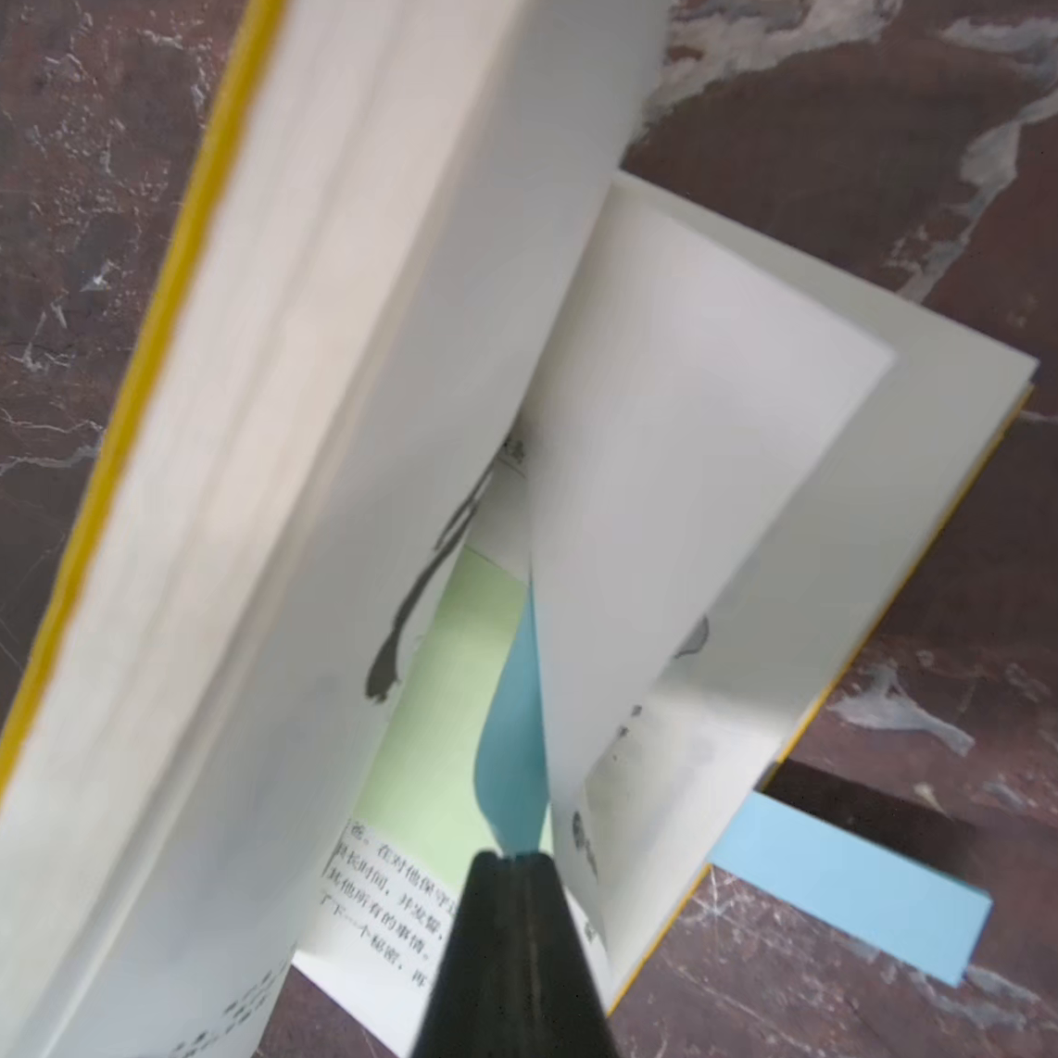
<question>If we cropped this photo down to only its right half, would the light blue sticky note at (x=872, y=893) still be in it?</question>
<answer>yes</answer>
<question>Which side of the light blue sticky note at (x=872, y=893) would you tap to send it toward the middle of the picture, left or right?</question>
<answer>right</answer>
